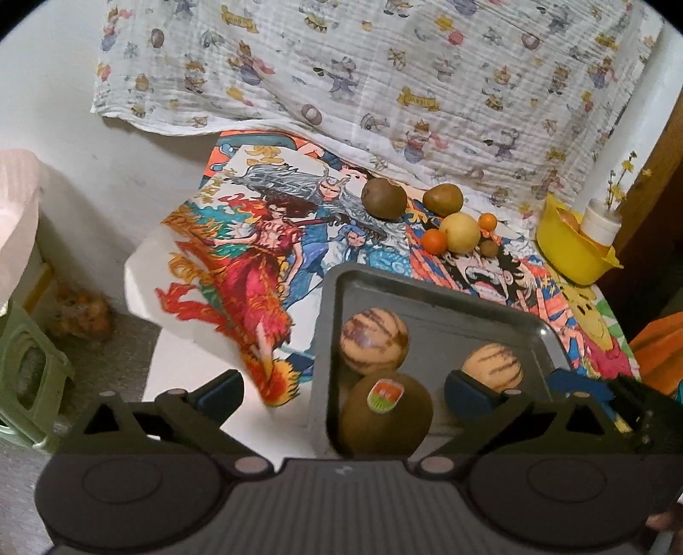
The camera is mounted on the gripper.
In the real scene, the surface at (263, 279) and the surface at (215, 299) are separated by 65 mm, point to point.
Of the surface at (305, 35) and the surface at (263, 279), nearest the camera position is the surface at (263, 279).
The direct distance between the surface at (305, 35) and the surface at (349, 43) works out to 67 mm.
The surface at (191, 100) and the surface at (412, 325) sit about 479 mm from each other.
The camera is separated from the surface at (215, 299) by 204 mm.
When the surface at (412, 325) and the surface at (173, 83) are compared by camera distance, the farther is the surface at (173, 83).
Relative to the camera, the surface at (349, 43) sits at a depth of 356 mm.
